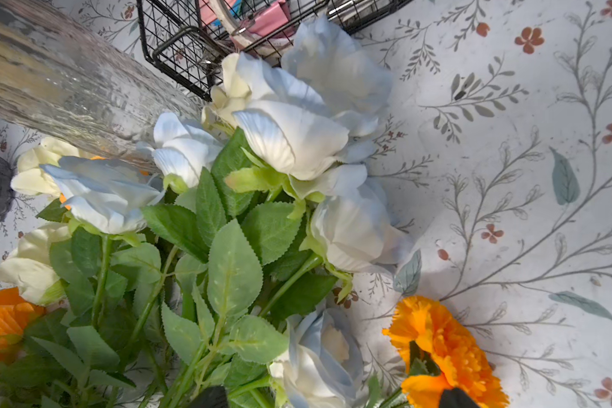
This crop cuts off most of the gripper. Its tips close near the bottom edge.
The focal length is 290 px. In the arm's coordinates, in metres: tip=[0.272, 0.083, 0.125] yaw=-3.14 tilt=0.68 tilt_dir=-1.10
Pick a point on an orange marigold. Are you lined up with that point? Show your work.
Orange marigold: pixel (449, 338)
Going straight down, the gripper lands at: (393, 335)
Gap right in the picture ≈ 0.037 m
Gap up in the picture ≈ 0.008 m
Picture right, in the arm's axes = (cos(yaw), sin(yaw)) = (cos(-3.14), sin(-3.14)) = (-1.000, -0.002)
Picture up, in the arm's axes = (-sin(yaw), cos(yaw)) = (0.002, -1.000)
Move = gap right × picture right + gap up × picture up = 0.037 × (-1.000, -0.002) + 0.008 × (0.002, -1.000) = (-0.037, -0.008) m
New position = tip + move = (0.272, 0.083) + (-0.037, -0.008) = (0.235, 0.075) m
Distance to move = √((-0.037)² + (-0.008)²) = 0.038 m
Lined up (within 0.02 m)? 0.038 ≥ 0.02, so no
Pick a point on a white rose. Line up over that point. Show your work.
White rose: pixel (106, 190)
Going straight down, the gripper lands at: (393, 335)
Gap right in the picture ≈ -0.176 m
Gap up in the picture ≈ 0.091 m
Picture right, in the arm's axes = (cos(yaw), sin(yaw)) = (cos(-3.14), sin(-3.14)) = (-1.000, -0.002)
Picture up, in the arm's axes = (-sin(yaw), cos(yaw)) = (0.002, -1.000)
Move = gap right × picture right + gap up × picture up = -0.176 × (-1.000, -0.002) + 0.091 × (0.002, -1.000) = (0.176, -0.091) m
New position = tip + move = (0.272, 0.083) + (0.176, -0.091) = (0.448, -0.008) m
Distance to move = √(0.176² + (-0.091)²) = 0.198 m
Lined up before moving (within 0.02 m)? 0.198 ≥ 0.02, so no
